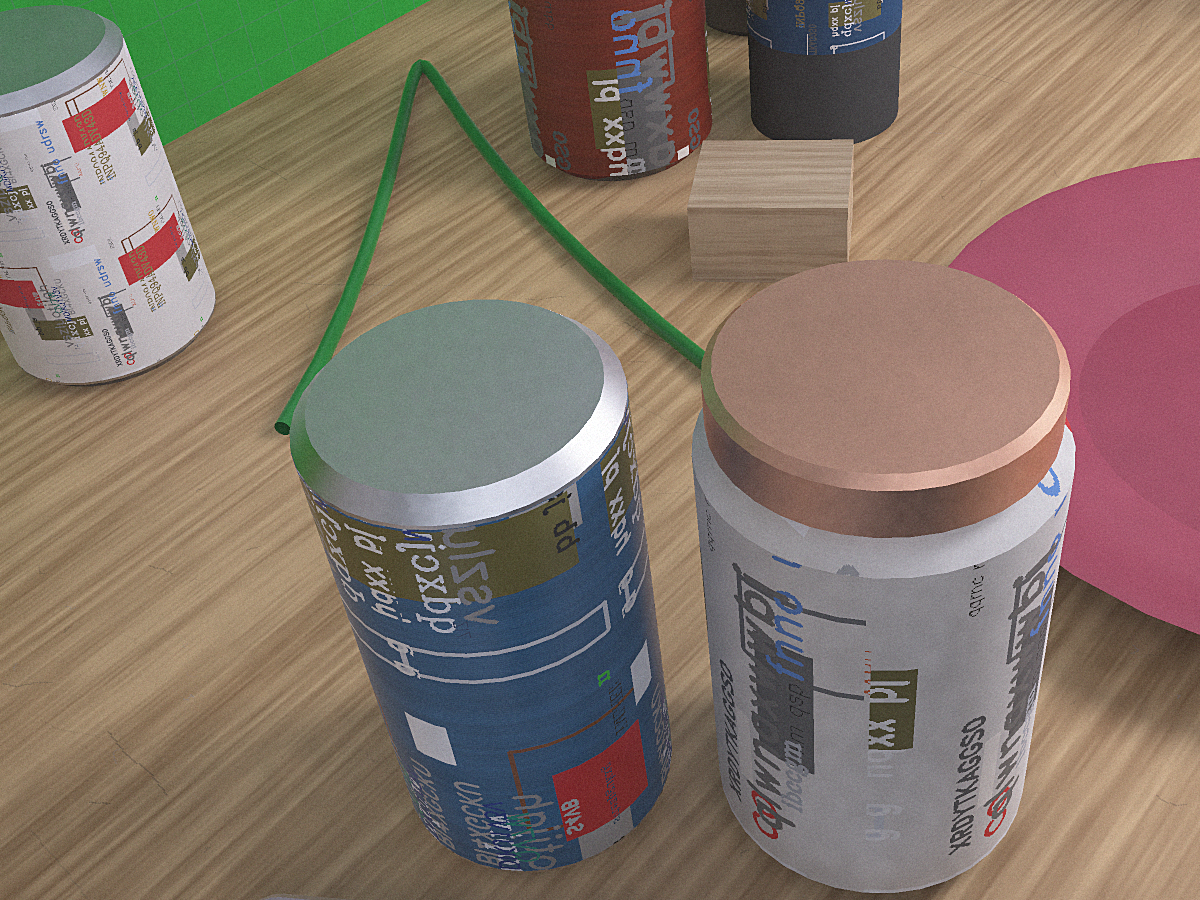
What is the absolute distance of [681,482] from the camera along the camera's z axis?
41.8 centimetres

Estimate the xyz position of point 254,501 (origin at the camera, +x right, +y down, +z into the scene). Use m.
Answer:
(-0.108, 0.016, 0.432)

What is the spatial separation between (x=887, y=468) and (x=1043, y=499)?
0.04 metres

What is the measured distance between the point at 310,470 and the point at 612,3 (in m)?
0.29

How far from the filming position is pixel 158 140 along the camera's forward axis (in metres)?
0.47

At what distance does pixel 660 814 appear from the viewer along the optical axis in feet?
1.09

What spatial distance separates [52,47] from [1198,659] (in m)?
0.38

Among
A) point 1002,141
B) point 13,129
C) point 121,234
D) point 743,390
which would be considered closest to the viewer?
point 743,390

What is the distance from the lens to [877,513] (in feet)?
0.76

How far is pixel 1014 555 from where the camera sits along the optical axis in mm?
241

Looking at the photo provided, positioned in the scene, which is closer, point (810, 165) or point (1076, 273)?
point (1076, 273)

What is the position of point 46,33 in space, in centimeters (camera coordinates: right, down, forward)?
(-17.7, -13.3, 44.4)

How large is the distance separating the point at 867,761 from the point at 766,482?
0.228ft

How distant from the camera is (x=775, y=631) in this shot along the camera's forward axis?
10.18 inches

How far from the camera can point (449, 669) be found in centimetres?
27.2

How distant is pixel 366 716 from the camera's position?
0.36m

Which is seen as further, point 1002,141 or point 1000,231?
point 1002,141

